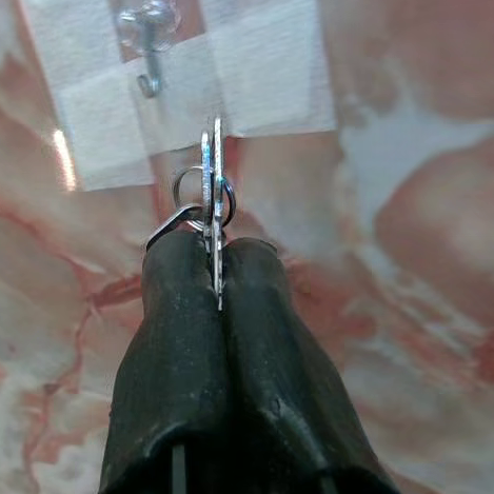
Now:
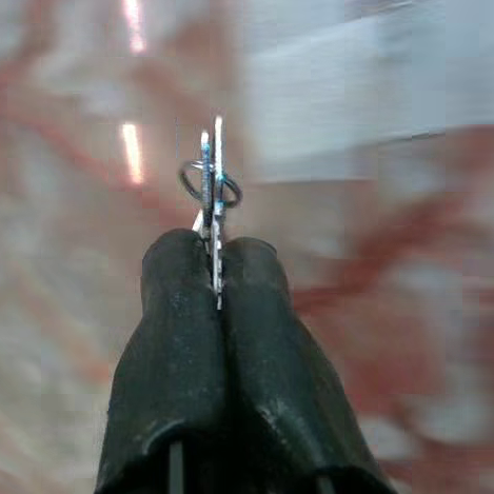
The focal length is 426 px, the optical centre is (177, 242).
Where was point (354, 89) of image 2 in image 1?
[141, 115]
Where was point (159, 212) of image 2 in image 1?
[16, 224]
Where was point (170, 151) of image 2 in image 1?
[14, 171]
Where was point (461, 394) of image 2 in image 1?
hidden
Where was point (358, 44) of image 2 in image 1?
[136, 80]
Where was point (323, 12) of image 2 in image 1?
[107, 55]
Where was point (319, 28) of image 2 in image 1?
[106, 68]
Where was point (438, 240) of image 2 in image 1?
hidden
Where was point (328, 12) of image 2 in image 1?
[110, 55]
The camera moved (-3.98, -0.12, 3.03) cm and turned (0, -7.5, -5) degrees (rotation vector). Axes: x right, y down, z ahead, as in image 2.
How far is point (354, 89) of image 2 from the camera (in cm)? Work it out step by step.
Same point in image 1: (141, 115)
Lens distortion: small
Without the rotation = (141, 115) rotated by (0, 7.5, 5) degrees = (208, 115)
Parallax in x = 208 - 354 = -146 px
Pixels from centre = 208 - 177 = 31 px
Depth = (focal length * move right - pixels from centre * move ahead) / parallax = (426 * (-3.98) - 31 * 3.03) / (-146) = (-1695.48 - 93.93) / (-146) = -1789.41 / (-146) = 12.3 cm
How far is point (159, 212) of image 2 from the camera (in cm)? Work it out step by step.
Same point in image 1: (16, 224)
Lens distortion: small
Without the rotation = (16, 224) rotated by (0, 7.5, 5) degrees = (79, 214)
Parallax in x = 79 - 159 = -80 px
Pixels from centre = 79 - 177 = -98 px
Depth = (focal length * move right - pixels from centre * move ahead) / parallax = (426 * (-3.98) - (-98) * 3.03) / (-80) = (-1695.48 - (-296.94)) / (-80) = -1398.54 / (-80) = 17.5 cm
